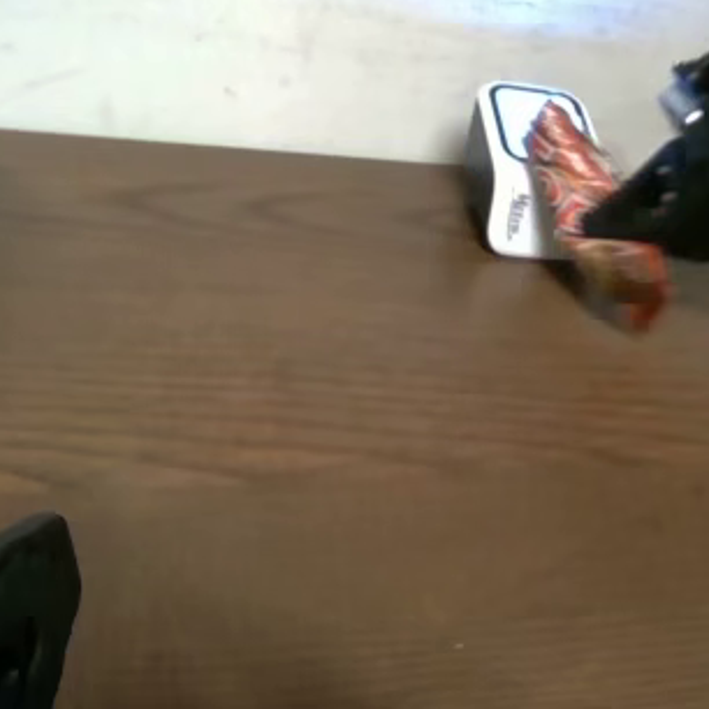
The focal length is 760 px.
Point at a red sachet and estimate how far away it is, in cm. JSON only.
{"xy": [624, 269], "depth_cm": 45.6}
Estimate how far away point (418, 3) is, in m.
0.56
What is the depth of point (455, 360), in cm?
41.6
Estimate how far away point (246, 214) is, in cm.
50.8
